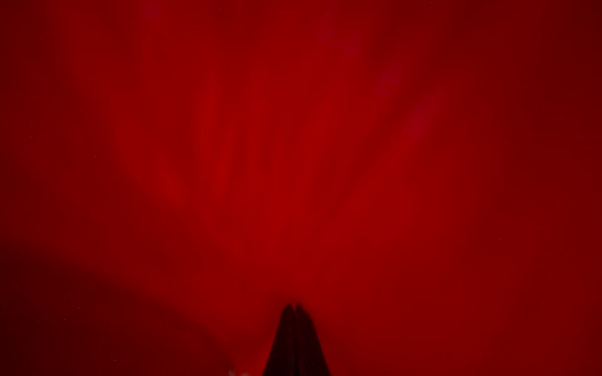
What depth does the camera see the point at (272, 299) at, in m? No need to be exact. 0.12
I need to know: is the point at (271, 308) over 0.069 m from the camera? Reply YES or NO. YES.
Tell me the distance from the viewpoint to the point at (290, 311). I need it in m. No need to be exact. 0.09
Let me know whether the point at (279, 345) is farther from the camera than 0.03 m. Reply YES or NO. YES.
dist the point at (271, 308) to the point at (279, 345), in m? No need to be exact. 0.05
